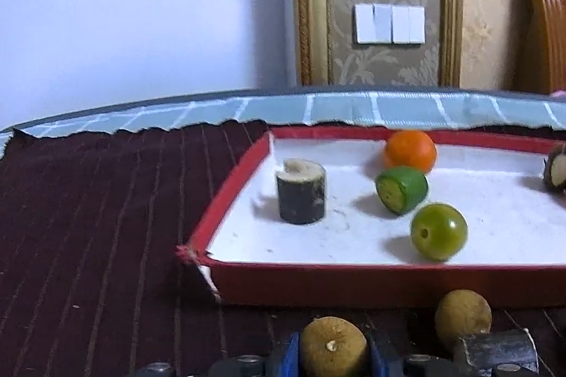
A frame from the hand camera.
The light blue checked cloth @ (x=405, y=108) doesn't move, so does the red tray @ (x=533, y=250) have to travel farther from the camera or closer to the camera to get to it?
A: farther
B: closer

A

Which horizontal direction in the frame leads the green fruit @ (x=439, y=228) to the dark striped cloth @ (x=52, y=285)?
A: left
B: right

A

For horizontal centring in the photo, must the light blue checked cloth @ (x=405, y=108) travel left or right?
A: left
B: right

A

Compared with the light blue checked cloth @ (x=405, y=108), which side is the red tray @ (x=533, y=250) on in the image, left or right?
A: right
B: left

A

